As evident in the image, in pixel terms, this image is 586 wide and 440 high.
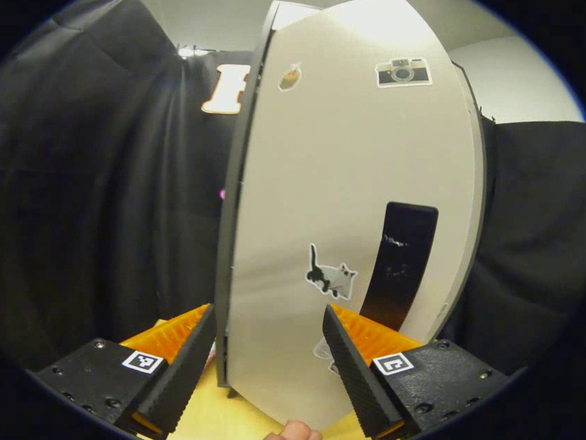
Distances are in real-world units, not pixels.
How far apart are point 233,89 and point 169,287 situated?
36.59 inches

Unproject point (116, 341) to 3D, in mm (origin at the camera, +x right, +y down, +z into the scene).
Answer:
(-602, 497, 474)

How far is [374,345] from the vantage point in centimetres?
9.3

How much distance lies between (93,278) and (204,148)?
637mm

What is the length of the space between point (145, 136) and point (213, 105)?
292mm

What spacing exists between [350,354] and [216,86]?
98.9cm

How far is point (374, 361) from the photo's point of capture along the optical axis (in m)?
0.071

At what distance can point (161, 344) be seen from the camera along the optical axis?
0.262 ft

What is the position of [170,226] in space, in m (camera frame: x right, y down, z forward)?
(-0.457, 0.032, 0.751)

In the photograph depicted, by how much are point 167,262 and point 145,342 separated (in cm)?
79.5

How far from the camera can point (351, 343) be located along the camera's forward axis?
0.311 feet

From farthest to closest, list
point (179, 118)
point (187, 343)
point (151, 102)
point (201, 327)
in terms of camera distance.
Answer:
point (179, 118) → point (151, 102) → point (201, 327) → point (187, 343)

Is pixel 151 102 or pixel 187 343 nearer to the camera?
pixel 187 343

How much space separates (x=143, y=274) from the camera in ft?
2.167

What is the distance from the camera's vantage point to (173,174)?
73.5 centimetres

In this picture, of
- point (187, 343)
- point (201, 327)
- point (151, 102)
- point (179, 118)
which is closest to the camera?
point (187, 343)

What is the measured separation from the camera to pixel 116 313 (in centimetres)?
50.8

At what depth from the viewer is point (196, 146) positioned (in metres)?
0.740

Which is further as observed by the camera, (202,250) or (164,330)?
(202,250)

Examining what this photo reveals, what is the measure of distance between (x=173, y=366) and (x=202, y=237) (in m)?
0.781

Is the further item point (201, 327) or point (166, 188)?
point (166, 188)

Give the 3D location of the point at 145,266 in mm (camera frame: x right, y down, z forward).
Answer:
(-534, 200, 679)

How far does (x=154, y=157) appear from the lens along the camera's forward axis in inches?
26.64
